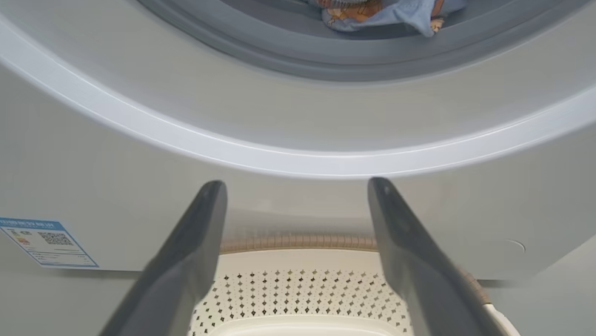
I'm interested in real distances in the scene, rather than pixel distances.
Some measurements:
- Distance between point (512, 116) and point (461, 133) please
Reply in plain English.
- roughly 35 millimetres
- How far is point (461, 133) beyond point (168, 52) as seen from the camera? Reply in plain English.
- Depth difference is 41 millimetres.
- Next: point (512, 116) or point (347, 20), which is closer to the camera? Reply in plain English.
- Pretty sure it's point (347, 20).
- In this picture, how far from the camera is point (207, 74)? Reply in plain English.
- It's 239 millimetres away.
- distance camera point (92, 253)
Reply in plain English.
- Close to 360 millimetres.
